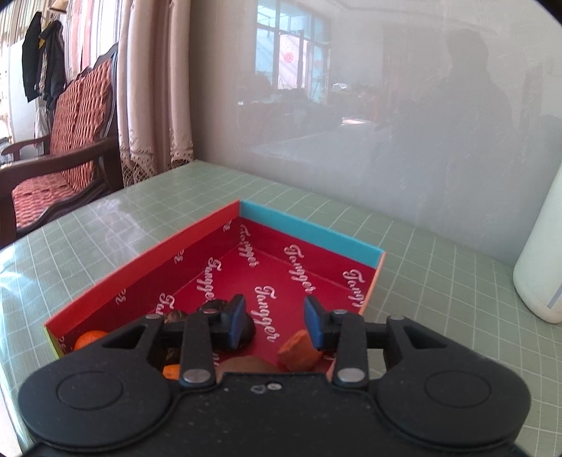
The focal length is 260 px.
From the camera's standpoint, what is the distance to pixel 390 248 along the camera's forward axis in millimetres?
328

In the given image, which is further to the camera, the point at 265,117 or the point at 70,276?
the point at 265,117

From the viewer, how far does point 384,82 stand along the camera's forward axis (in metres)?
0.340

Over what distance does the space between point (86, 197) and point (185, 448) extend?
2.805ft

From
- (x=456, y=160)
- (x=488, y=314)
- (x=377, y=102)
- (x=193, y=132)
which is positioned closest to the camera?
(x=488, y=314)

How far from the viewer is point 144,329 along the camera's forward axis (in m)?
0.079

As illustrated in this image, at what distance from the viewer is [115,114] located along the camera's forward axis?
61.4 cm

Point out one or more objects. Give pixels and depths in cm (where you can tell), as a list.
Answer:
- white jug (541, 274)
- tangerine (89, 339)
- red-lined cardboard box (309, 231): 26.1 cm
- brown kiwi (245, 364): 14.3 cm
- glossy wall (386, 140): 38.4 cm

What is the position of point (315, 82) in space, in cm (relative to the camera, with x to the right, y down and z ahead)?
(7.2, -28.4, 40.9)

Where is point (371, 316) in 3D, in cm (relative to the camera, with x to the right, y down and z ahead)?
(9.2, 7.5, 23.3)

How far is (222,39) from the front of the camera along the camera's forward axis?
469 mm

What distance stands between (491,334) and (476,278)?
9.9cm

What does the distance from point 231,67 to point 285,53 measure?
0.145m

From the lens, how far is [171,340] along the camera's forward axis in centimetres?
8.4

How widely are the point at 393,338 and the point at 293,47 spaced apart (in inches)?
20.04

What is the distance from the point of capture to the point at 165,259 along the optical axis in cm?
22.2

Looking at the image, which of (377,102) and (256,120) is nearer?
(377,102)

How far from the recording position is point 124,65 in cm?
46.3
